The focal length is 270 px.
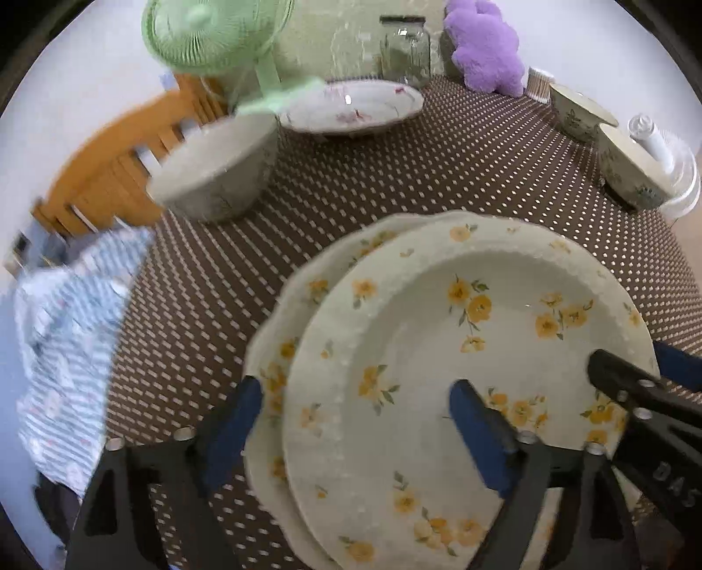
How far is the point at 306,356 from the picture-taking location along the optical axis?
11.4 centimetres

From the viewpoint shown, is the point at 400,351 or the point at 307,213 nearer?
the point at 400,351

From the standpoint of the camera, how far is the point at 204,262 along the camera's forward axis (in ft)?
0.662

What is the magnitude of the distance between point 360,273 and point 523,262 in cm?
8.7

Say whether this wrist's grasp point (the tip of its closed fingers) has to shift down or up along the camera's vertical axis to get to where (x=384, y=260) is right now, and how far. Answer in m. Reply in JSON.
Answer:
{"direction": "up", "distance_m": 0.056}

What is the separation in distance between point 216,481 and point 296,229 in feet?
0.594

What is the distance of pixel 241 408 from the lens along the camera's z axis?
0.278 feet

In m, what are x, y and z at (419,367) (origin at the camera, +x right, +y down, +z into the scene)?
(0.032, 0.030, 0.127)

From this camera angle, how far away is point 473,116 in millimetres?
268

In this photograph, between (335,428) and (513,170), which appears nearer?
(335,428)

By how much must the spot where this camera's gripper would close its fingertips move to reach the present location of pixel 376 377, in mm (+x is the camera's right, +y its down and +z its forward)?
(11, -2, -11)

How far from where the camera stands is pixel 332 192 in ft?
0.713

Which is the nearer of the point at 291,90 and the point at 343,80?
the point at 291,90

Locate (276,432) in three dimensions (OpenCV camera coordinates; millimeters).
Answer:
(-36, 59, 113)

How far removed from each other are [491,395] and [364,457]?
69mm

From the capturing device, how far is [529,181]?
202 mm

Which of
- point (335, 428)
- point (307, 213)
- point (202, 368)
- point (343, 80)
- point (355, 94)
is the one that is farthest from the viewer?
point (343, 80)

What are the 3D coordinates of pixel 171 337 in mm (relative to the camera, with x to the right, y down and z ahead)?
(-141, 25, 174)

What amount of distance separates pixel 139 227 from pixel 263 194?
2.182ft

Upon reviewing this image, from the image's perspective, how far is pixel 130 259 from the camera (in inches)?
21.49

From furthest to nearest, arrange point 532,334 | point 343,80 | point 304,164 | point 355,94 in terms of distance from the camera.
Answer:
point 343,80
point 355,94
point 304,164
point 532,334

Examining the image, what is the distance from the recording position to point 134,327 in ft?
0.602

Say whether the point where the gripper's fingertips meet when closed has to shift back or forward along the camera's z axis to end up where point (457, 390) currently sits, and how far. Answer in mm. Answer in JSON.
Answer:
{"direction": "back", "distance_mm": 31}

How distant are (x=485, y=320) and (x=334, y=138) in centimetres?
25.2

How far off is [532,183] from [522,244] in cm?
14.5

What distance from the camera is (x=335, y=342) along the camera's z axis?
0.115 meters

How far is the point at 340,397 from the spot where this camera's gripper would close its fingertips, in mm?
24
